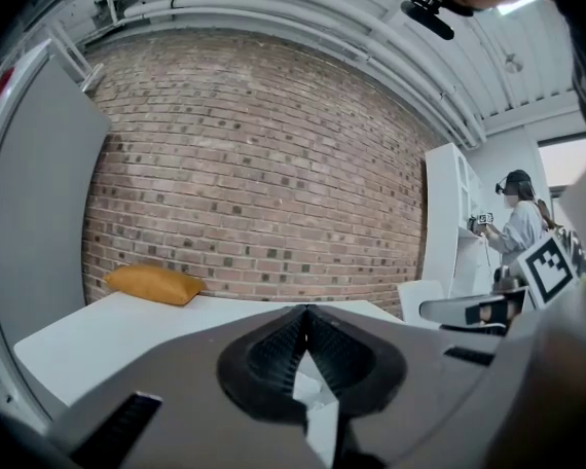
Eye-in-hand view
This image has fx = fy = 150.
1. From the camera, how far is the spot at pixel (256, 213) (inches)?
27.5 in
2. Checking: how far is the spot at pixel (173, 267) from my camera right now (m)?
0.604 m
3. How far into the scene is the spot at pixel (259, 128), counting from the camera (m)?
0.688 m
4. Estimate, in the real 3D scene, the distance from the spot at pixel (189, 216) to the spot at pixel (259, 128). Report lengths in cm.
54.8 cm
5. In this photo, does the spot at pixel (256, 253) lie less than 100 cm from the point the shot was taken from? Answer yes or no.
Yes
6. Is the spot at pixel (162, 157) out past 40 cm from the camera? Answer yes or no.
Yes
